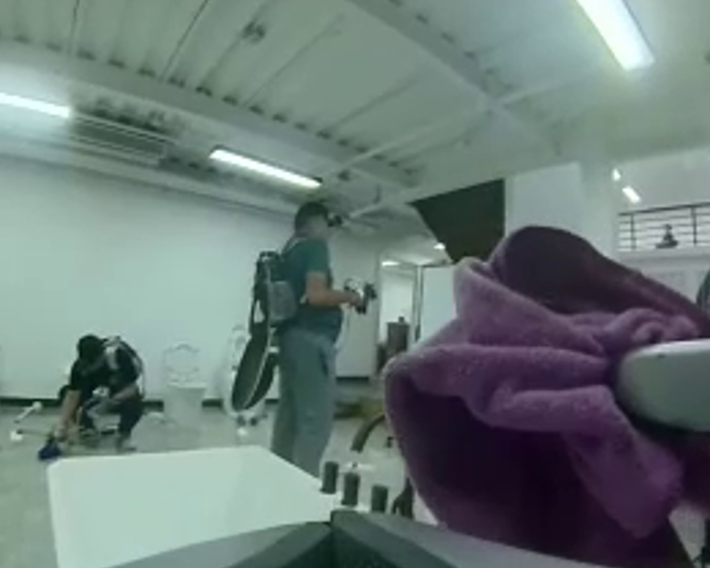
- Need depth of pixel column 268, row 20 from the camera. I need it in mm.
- 2314 millimetres.
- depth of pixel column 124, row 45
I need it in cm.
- 243.2 centimetres.
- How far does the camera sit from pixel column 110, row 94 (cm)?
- 268.9 centimetres.
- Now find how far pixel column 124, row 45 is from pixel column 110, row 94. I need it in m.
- 0.421 metres.
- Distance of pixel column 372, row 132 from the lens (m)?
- 3.740 metres.
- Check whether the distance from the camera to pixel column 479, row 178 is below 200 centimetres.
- Nope.
